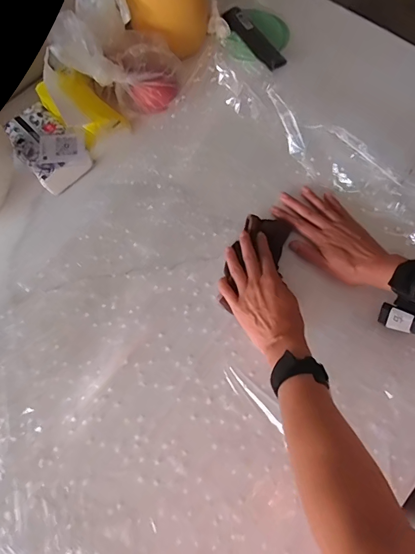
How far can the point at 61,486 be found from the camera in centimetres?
51.4

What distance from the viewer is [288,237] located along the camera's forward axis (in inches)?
24.19

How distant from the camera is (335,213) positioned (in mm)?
606

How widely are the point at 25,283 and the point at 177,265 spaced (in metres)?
0.228

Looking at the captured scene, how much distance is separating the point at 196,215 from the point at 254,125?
7.68 inches

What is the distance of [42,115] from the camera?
652mm

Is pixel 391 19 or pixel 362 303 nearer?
pixel 362 303

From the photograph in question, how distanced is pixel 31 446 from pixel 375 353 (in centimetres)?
49.5

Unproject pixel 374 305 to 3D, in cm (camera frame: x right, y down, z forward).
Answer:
(24.2, 4.1, 56.4)

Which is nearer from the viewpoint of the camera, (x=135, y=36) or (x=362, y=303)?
(x=362, y=303)

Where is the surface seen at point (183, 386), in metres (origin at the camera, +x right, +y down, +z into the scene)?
(-0.034, 0.153, 0.549)

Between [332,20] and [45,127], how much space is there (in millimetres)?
585

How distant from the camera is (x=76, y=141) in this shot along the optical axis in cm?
63.4

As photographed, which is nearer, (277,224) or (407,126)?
(277,224)

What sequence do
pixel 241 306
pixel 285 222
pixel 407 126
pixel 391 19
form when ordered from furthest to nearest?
pixel 391 19 → pixel 407 126 → pixel 285 222 → pixel 241 306

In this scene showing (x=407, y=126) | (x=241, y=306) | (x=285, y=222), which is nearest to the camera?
(x=241, y=306)

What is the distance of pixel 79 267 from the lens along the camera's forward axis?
58.1 centimetres

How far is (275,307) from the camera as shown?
0.521 meters

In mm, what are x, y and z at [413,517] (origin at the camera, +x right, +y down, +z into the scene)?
(274, 320, 520)

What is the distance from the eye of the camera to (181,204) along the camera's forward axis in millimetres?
612

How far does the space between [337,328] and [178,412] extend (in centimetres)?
26.1

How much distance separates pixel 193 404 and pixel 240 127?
1.512 ft

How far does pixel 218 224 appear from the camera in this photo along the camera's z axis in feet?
2.046
